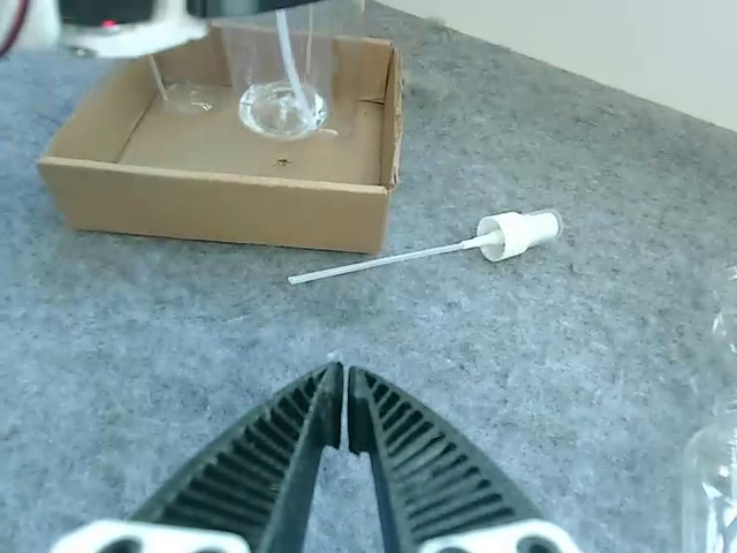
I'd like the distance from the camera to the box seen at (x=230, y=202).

roughly 23.2 centimeters

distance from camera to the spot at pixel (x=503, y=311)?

roughly 24.4 centimeters

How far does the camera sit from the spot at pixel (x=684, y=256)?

roughly 28.2 centimeters

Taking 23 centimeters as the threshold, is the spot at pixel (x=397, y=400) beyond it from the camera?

no

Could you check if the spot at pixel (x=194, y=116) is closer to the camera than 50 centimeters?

yes

